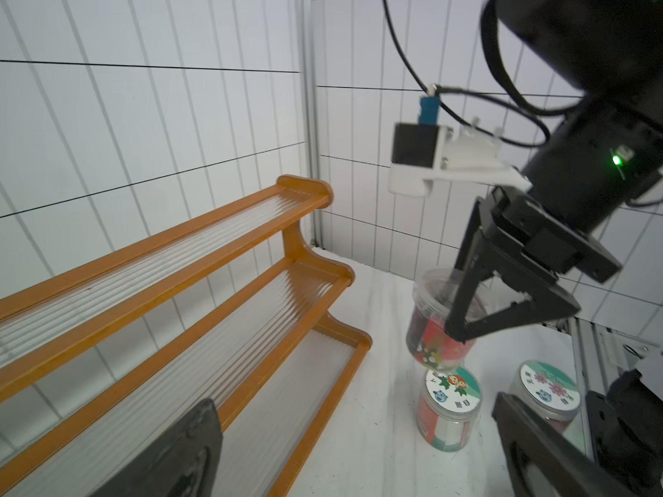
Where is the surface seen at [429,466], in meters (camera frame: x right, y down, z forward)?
(0.137, 0.286, 0.379)

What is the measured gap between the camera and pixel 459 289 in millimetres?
191

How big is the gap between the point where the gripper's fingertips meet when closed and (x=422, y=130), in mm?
153

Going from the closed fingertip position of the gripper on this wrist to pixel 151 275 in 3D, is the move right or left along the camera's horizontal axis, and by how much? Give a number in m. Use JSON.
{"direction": "left", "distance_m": 0.173}

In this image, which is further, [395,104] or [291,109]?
[291,109]

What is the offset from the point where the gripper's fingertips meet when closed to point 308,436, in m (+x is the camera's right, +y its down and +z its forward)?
(-0.039, 0.203, 0.310)

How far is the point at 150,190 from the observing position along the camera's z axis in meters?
0.51

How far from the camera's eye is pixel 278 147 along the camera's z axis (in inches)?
29.01

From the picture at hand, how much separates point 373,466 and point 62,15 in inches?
26.69

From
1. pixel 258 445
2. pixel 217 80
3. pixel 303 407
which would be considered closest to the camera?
pixel 258 445

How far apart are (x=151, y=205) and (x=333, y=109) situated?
1.605 feet

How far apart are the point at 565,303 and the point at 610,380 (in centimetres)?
53.8

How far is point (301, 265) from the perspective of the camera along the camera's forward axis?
0.51 meters

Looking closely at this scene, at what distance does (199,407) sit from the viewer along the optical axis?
0.09 m

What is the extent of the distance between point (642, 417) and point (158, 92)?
0.81m

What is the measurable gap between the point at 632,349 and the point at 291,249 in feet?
2.34

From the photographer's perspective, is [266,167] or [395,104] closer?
[395,104]

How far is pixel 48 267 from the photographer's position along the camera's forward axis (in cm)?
42.5

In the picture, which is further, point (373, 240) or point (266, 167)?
point (373, 240)

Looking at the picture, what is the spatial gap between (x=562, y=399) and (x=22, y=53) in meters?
0.79

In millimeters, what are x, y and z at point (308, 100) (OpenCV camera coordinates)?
(-59, -378, 772)

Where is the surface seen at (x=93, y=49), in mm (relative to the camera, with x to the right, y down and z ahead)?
(-322, -253, 408)

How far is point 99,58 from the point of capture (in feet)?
1.36

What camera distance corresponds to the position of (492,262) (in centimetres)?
16.7

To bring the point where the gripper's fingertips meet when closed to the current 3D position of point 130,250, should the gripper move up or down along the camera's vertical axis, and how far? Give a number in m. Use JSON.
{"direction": "up", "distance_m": 0.049}

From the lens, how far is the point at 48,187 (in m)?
0.41

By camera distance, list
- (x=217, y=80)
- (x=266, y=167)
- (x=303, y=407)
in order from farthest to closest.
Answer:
1. (x=266, y=167)
2. (x=217, y=80)
3. (x=303, y=407)
